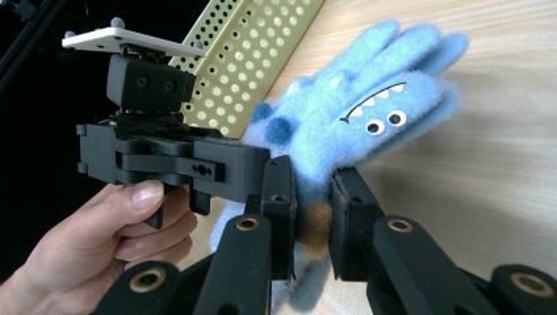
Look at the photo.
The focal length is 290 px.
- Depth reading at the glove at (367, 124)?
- 3.6 inches
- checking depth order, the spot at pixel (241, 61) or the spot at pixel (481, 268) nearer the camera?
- the spot at pixel (481, 268)
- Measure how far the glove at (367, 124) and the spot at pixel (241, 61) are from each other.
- 9.6 inches
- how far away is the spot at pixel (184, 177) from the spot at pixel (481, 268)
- 5.4 inches
